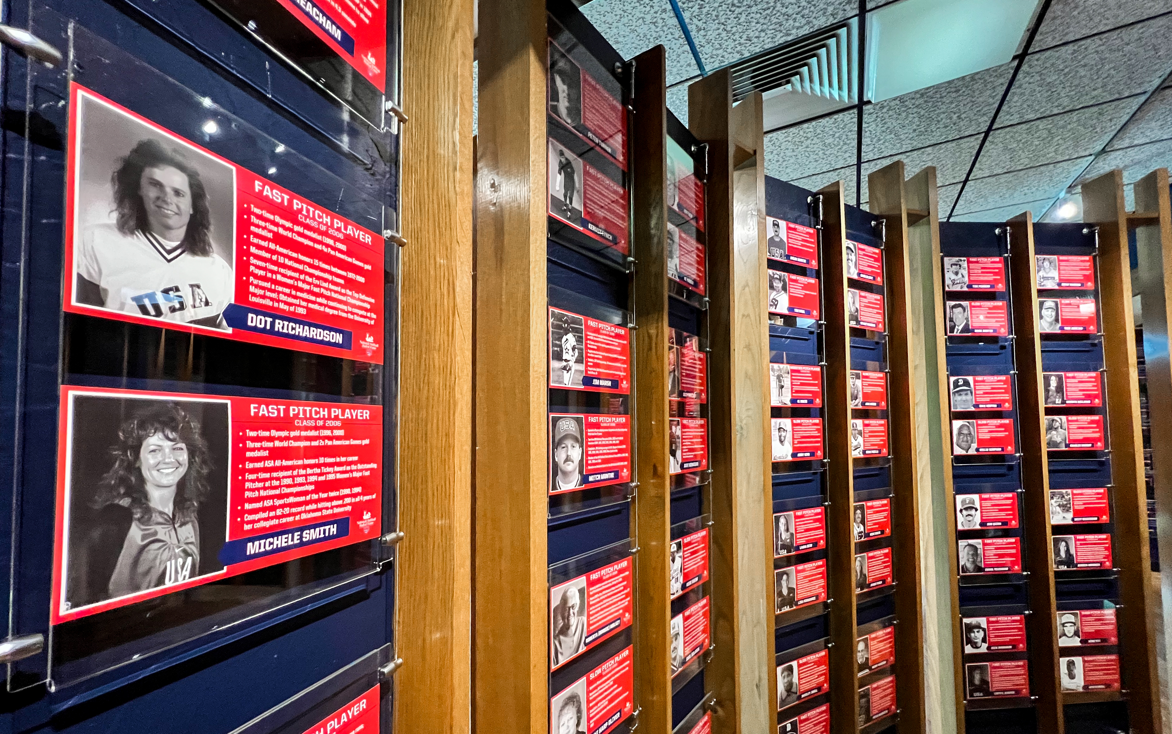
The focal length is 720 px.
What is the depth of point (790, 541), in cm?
242.0
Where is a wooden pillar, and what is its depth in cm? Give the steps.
Location: (649, 398)
Edges: (649, 50), (654, 731)
Apparent size = sqrt((654 - 649)^2 + (731 - 50)^2) = 681 px
Physical size: about 155.9 cm
Distance from the camera = focal length * physical size / apparent size = 720 * 155.9 / 681 = 164.8 cm
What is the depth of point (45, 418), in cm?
70.5
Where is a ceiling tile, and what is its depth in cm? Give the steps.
Location: (1053, 137)
Edges: (976, 163), (1140, 100)
Apparent size = sqrt((1140 - 976)^2 + (163 - 100)^2) = 176 px
Physical size: about 77.7 cm
Distance from the camera = focal length * physical size / apparent size = 720 * 77.7 / 176 = 317.9 cm
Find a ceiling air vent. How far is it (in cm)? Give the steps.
Location: (803, 75)
Edges: (734, 101), (858, 54)
Apparent size = sqrt((858 - 734)^2 + (101 - 54)^2) = 133 px
Physical size: about 48.7 cm
Distance from the camera = focal length * physical size / apparent size = 720 * 48.7 / 133 = 263.6 cm
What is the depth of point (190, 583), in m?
0.794
